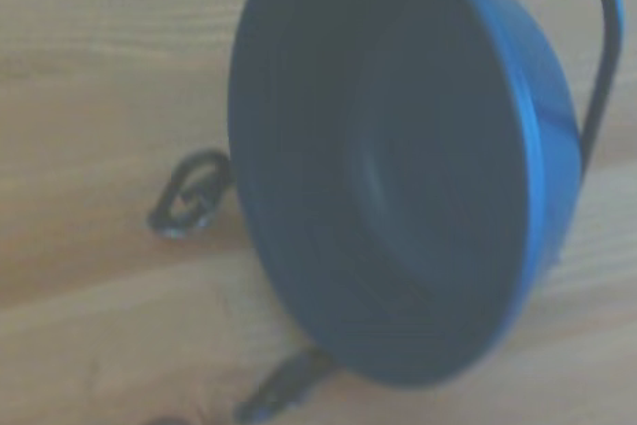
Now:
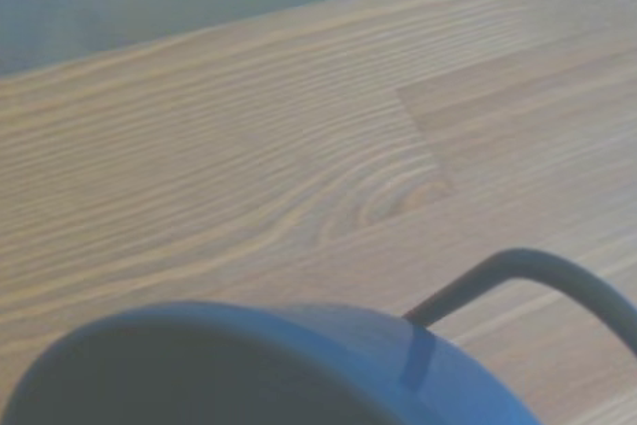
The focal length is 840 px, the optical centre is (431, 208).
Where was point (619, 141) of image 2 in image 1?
out of view
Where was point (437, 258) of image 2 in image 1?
[550, 37]
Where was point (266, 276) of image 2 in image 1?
hidden
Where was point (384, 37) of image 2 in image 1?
out of view
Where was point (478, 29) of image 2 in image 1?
out of view
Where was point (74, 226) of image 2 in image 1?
out of view
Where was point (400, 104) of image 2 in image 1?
out of view
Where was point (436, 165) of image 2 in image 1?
out of view
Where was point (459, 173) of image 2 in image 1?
out of view
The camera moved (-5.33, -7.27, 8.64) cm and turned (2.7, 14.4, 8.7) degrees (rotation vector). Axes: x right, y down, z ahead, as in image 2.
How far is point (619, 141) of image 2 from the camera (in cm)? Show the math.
Match in image 1: out of view, so can't triangulate
Depth by eye ≈ 32.2 cm
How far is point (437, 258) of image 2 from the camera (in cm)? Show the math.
Match in image 1: (550, 37)
Lens distortion: small
Corrected for the turn = (550, 37) rotated by (-2.7, -14.4, -8.7) degrees = (314, 78)
Shift in y = 78 - 258 = -180 px
Pixels from centre = 78 - 208 = -130 px
Depth = (focal length * move down - pixels from centre * move ahead) / shift = (840 * (-7.27) - (-130) * 8.64) / (-180) = (-6106.8 - (-1123.2)) / (-180) = -4983.6 / (-180) = 27.7 cm
